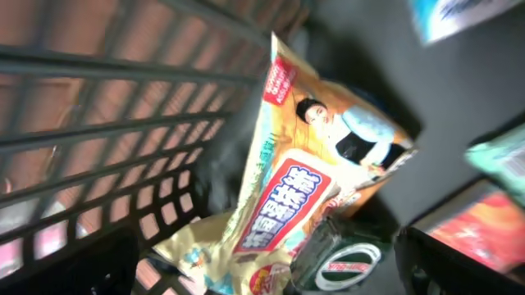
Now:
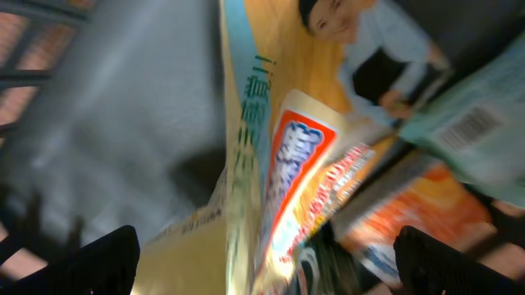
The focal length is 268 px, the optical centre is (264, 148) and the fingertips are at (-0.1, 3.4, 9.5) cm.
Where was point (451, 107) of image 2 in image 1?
[515, 141]
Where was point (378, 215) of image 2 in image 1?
[442, 230]
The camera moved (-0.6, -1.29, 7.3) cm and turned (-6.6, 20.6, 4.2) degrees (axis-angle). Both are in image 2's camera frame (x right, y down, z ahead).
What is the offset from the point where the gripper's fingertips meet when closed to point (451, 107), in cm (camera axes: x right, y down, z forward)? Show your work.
Match in image 1: (515, 141)
Lens distortion: small
With the camera's turn undone = (515, 141) rotated by (6.6, -20.6, -4.2) degrees = (375, 103)
Shift in x = 375 - 451 = -76 px
Pixels from centre = 375 - 264 = 111 px
Depth = (focal length * move right - pixels from centre * move ahead) / shift = (268 * (-0.6) - 111 * 7.3) / (-76) = (-160.8 - 810.3) / (-76) = -971.1 / (-76) = 12.8 cm
Right of the camera: about 9.1 cm
Down from the camera: about -2.0 cm
From the fingertips = (right, down, depth) - fingertips = (9.1, -2.0, 12.8) - (-0.1, 3.4, 9.5) = (9.2, -5.4, 3.3) cm
If I closed now, would that point be between the fingertips? no
